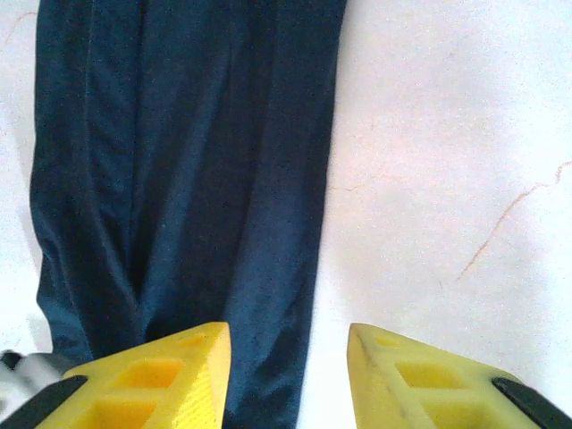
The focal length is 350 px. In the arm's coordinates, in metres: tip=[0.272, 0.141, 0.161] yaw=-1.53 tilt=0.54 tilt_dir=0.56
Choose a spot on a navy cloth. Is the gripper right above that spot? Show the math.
Navy cloth: pixel (183, 112)
Going straight down, the gripper lands at: (350, 263)
Gap right in the image ≈ -0.122 m
Gap up in the image ≈ 0.109 m
Image right, in the arm's axes = (cos(yaw), sin(yaw)) = (cos(-1.53), sin(-1.53)) = (0.041, -0.999)
Image up, in the arm's axes = (-sin(yaw), cos(yaw)) = (0.999, 0.041)
Move = gap right × image right + gap up × image up = -0.122 × (0.041, -0.999) + 0.109 × (0.999, 0.041) = (0.104, 0.126) m
Target = tip + move = (0.272, 0.141) + (0.104, 0.126) = (0.376, 0.267) m
Length of the move = √(0.104² + 0.126²) = 0.163 m
Lined up (within 0.02 m)? 0.163 ≥ 0.02, so no
